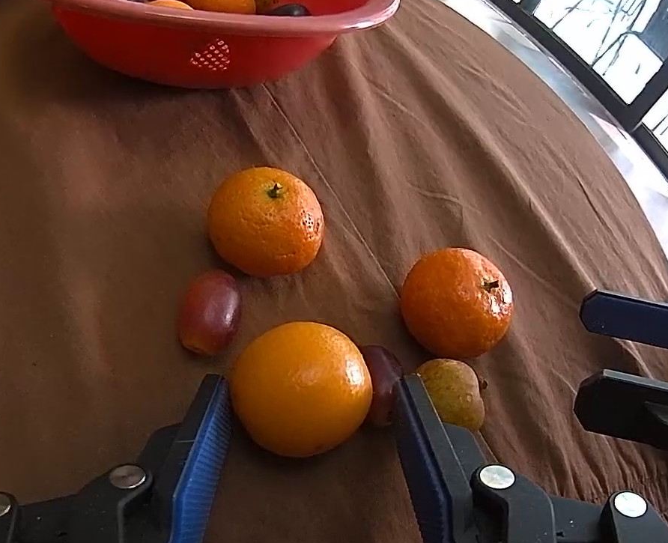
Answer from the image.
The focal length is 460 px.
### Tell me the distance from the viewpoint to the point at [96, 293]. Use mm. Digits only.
131

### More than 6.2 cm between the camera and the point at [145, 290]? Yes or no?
yes

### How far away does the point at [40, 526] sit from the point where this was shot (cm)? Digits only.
6.0

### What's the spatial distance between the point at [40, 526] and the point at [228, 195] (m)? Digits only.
0.107

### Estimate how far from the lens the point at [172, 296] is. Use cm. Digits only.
14.0

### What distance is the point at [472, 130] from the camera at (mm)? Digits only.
254

